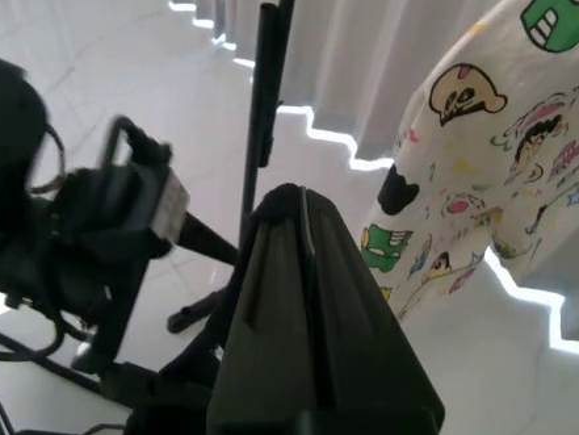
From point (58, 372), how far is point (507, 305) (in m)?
1.125

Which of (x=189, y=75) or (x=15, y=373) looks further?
(x=189, y=75)

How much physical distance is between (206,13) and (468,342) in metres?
1.642

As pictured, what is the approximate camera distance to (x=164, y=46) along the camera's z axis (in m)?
1.731

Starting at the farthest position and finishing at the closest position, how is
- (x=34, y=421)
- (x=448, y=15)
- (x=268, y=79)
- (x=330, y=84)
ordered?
(x=330, y=84)
(x=448, y=15)
(x=34, y=421)
(x=268, y=79)

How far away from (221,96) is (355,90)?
0.495 m

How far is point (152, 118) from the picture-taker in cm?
146.1

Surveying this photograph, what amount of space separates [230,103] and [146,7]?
30.88 inches

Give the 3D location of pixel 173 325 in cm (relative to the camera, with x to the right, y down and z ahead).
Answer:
(-27.9, 25.7, 100.3)

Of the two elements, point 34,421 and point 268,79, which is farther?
point 34,421

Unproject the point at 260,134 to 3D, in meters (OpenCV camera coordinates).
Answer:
(-0.053, -0.143, 0.735)

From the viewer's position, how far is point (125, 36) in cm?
175.2

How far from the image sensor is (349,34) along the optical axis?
4.257ft

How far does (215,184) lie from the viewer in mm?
1319

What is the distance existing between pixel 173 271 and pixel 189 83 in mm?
819

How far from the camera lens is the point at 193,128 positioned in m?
1.457

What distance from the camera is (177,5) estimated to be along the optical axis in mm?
1922

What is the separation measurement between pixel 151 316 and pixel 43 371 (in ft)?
0.852

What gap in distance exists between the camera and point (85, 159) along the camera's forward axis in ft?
4.333

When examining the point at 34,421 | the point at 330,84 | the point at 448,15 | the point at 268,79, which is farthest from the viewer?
the point at 330,84

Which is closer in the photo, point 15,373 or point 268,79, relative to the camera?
point 268,79

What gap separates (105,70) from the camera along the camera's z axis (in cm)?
159.7

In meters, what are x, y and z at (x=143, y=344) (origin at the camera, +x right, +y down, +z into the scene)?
(-0.345, 0.299, 0.980)
